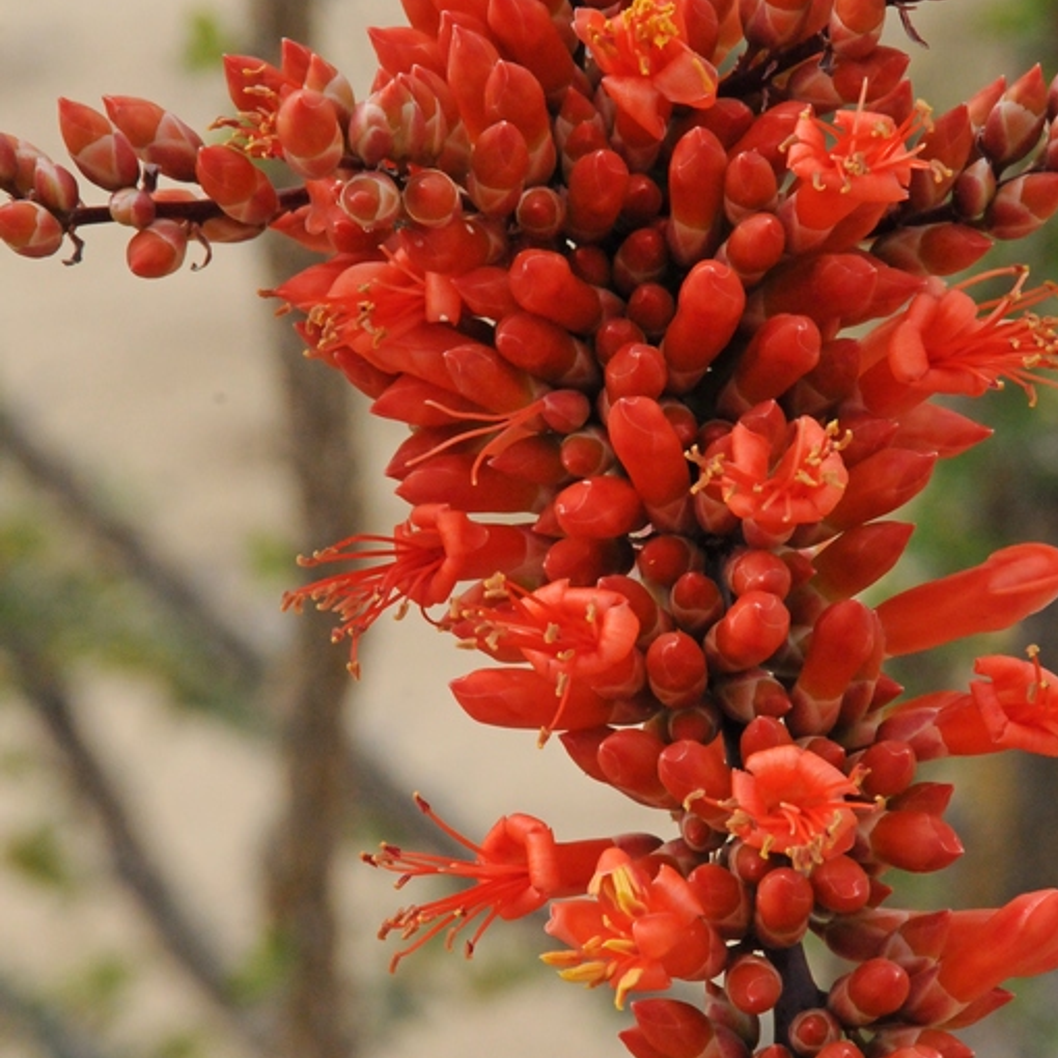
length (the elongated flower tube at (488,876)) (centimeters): 3
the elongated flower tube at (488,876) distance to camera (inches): 11
